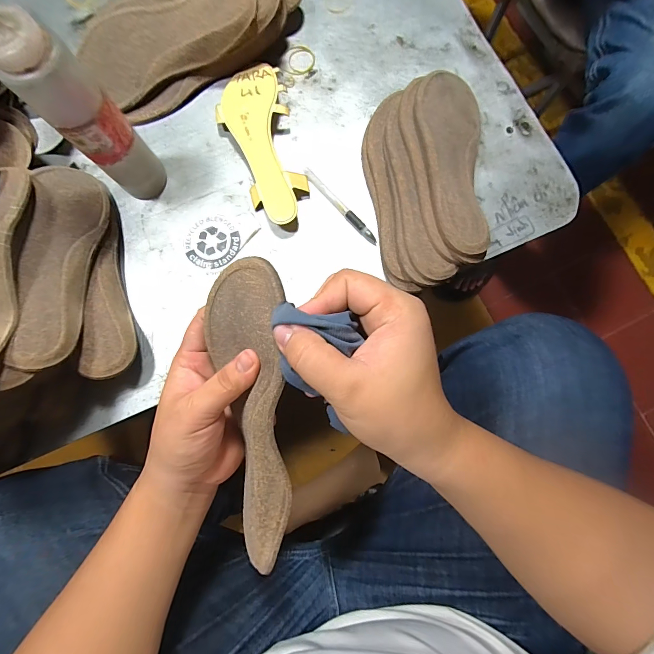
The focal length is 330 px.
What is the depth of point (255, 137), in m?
0.409
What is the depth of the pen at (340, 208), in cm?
41.7
